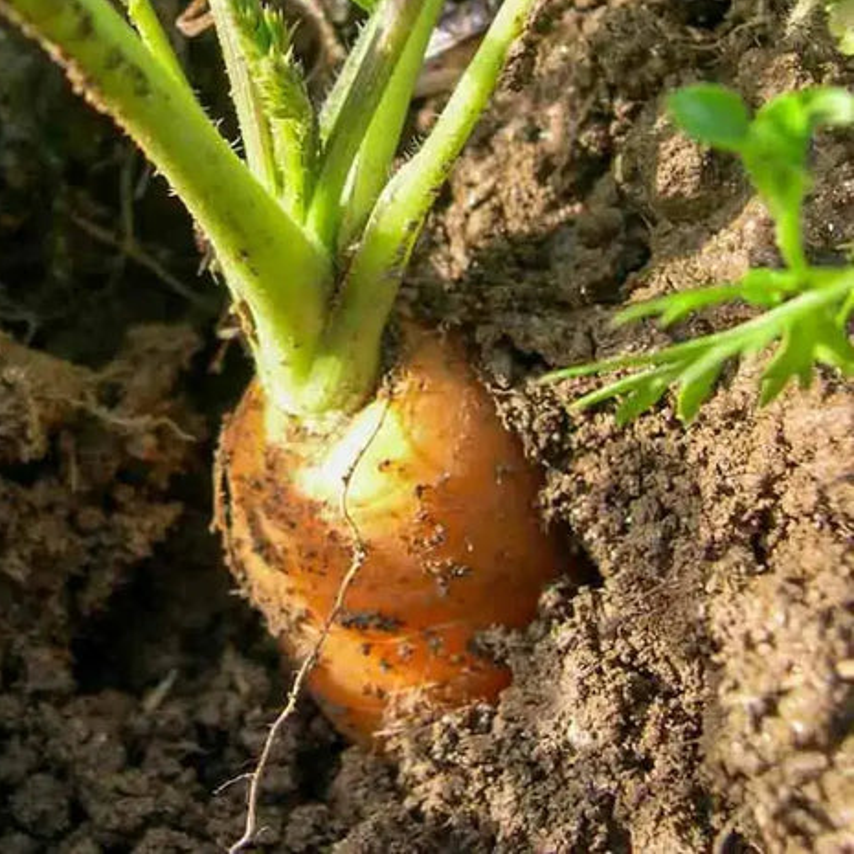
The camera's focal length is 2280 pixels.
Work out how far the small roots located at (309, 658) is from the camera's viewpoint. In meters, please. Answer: 0.247 m
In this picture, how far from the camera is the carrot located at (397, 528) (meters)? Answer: 0.246 m
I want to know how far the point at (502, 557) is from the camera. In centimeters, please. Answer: 24.5 cm
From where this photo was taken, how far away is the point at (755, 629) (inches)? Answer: 8.5 in
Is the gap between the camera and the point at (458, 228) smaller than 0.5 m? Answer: yes
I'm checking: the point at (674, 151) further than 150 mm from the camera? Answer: yes
